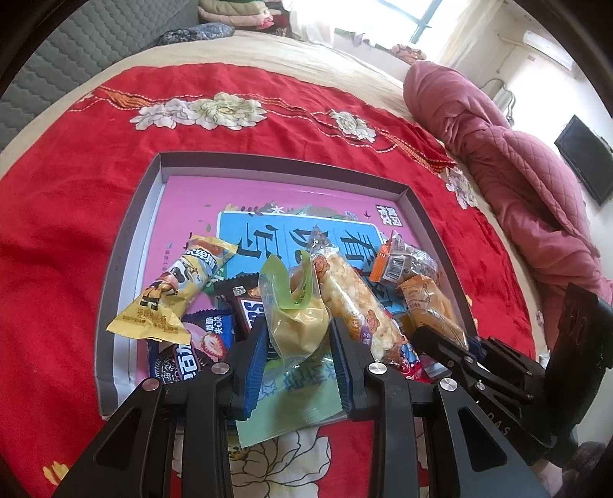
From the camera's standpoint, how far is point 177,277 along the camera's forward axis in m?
0.111

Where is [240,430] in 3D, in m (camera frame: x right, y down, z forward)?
(-0.028, 0.077, 0.087)

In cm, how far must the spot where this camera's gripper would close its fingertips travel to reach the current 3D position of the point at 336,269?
4.0

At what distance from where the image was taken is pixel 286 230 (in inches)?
8.28

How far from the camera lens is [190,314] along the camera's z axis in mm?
128

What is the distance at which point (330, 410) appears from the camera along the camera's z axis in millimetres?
109

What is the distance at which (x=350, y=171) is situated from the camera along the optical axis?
25.0 centimetres

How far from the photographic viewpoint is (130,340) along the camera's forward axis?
121 millimetres

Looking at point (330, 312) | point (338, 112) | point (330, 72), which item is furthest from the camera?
point (330, 72)

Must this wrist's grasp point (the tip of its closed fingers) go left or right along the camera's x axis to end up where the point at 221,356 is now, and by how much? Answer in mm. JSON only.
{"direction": "left", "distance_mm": 44}

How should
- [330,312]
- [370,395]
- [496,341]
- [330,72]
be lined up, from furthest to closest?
[330,72]
[496,341]
[330,312]
[370,395]

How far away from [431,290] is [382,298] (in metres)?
0.047

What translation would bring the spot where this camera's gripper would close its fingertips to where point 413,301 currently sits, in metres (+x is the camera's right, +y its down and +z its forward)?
(0.086, -0.005, 0.035)

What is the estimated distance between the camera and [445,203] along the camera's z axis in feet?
1.121

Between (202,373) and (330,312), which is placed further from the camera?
(330,312)

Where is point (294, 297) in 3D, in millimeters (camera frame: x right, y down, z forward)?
(-3, 17, 115)

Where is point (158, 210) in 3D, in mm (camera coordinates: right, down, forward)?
(-127, -46, 179)

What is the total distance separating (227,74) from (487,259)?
0.607 metres

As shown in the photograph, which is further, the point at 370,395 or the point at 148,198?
the point at 148,198

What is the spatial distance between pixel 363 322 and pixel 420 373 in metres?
0.064

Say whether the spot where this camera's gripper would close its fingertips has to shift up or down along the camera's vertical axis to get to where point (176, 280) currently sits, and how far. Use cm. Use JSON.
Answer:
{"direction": "up", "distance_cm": 2.6}

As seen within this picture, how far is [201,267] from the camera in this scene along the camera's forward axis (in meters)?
0.133

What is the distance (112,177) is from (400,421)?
278 millimetres

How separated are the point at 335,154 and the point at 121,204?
265 mm

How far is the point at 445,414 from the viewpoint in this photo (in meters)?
0.050

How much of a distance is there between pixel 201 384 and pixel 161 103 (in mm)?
400

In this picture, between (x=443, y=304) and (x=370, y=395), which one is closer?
(x=370, y=395)
